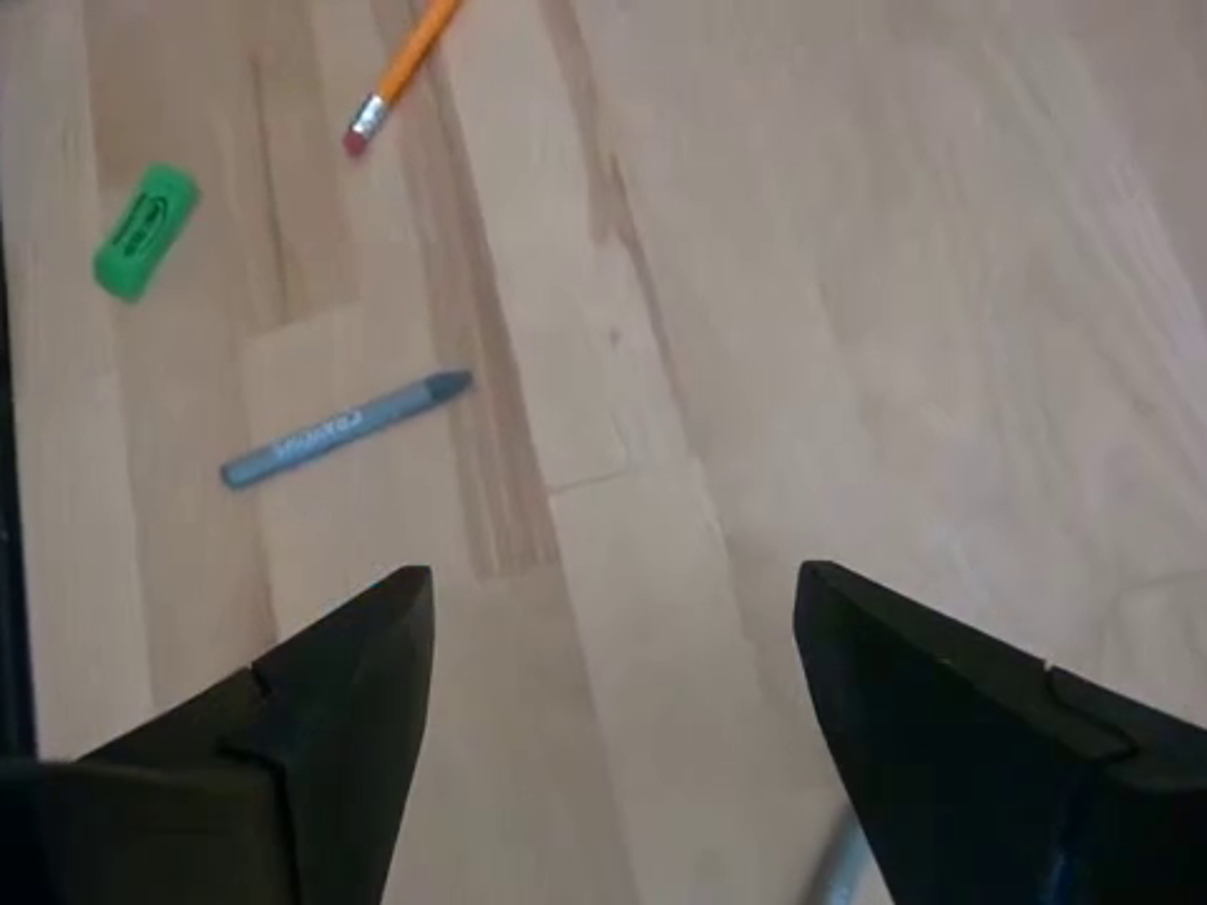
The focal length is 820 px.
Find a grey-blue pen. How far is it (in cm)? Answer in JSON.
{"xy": [292, 451], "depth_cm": 26.2}
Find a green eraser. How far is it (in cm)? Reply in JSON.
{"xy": [147, 227], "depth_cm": 28.9}
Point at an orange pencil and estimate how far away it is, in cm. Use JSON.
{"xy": [398, 74], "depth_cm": 28.0}
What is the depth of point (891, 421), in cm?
23.0
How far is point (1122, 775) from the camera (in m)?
0.055
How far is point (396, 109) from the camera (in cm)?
28.4
